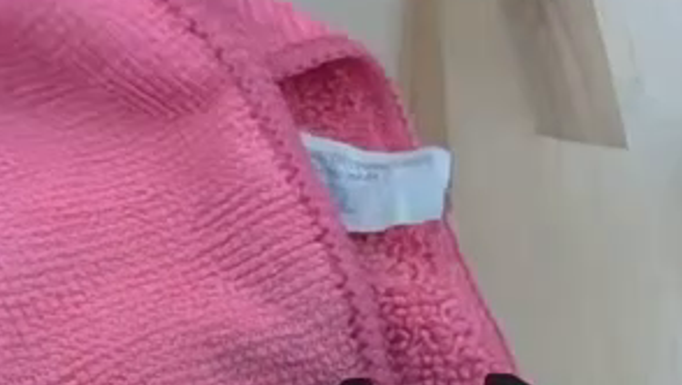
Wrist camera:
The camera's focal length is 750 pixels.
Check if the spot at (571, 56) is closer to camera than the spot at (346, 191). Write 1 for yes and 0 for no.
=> 0
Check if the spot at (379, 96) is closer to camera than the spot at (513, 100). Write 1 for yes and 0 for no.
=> 1
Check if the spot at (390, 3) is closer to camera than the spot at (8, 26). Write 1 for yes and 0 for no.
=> 0
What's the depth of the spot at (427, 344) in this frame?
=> Approx. 114 mm.
